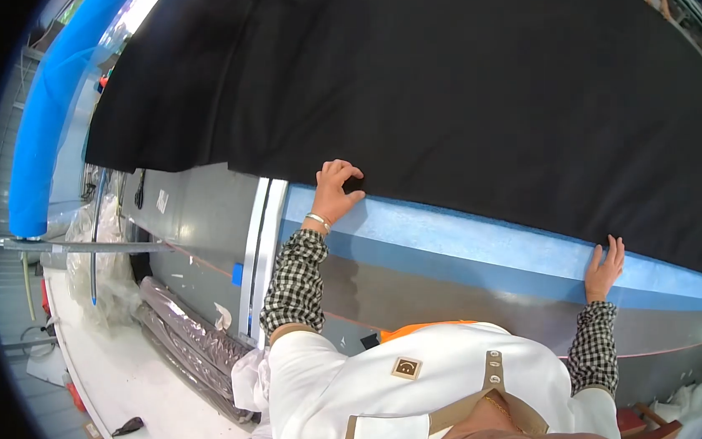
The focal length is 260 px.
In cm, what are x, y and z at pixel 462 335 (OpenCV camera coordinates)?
(14.0, 15.0, 28.1)

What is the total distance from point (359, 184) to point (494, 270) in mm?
348

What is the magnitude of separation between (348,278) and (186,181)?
2.184ft

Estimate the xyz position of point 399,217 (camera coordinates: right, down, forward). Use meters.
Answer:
(0.102, -0.004, 0.537)

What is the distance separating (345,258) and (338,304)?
0.111m

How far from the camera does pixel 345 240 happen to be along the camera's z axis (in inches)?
22.47

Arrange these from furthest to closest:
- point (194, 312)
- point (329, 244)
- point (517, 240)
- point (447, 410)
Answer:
point (194, 312) > point (329, 244) > point (517, 240) > point (447, 410)

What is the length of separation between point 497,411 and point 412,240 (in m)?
0.395

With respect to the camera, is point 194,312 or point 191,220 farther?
point 194,312

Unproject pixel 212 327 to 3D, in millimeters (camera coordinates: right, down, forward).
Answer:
(-1031, 776, 1554)

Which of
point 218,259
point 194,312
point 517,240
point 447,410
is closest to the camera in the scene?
point 447,410

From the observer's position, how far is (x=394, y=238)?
0.536m

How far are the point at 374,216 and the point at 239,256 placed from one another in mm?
374

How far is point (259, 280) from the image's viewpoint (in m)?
0.609

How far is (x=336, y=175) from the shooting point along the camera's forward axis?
0.507m

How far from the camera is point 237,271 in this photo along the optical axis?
64.0cm

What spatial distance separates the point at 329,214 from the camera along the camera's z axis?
49.8 cm

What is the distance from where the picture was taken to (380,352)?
10.94 inches

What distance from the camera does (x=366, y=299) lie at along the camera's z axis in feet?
1.811

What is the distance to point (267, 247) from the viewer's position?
1.993ft

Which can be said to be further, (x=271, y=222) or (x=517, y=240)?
(x=271, y=222)

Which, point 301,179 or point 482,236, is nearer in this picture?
point 482,236

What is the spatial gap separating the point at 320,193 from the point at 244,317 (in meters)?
0.404
